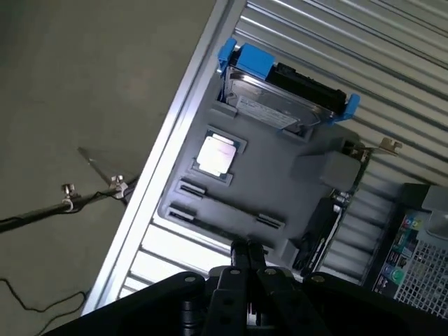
What's the z-distance of the blue caddy near (279, 98) from the camera? Answer: 227 millimeters or so.
What's the distance to the point at (241, 225) from the camera position? Answer: About 364 millimeters from the camera.
Identify whichever of the silver processor near (217, 156) and the point at (82, 33) lies farther from the camera. Answer: The point at (82, 33) is more distant.
Is the ram near (230, 205) located more distant from the camera compared to the point at (55, 244)? Answer yes or no. Answer: no
The point at (180, 165) vs the point at (73, 144): is the first one farther from the camera? Answer yes or no. Answer: no
Relative to the point at (431, 135), how far back does the point at (13, 244) sit? Answer: 880 millimeters farther.
